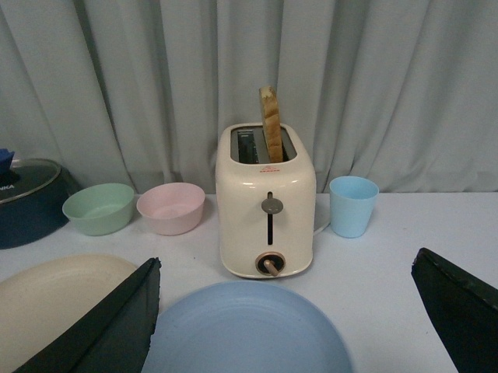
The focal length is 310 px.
If the image were rotated 180 degrees in its own plane, which side of the toaster would the light blue cup be on, left or right?
1. right 2. left
Answer: 2. left
Reading the picture like a line of English text, which of the toaster or the light blue cup would you reach last?
1. the light blue cup 2. the toaster
Answer: 1. the light blue cup
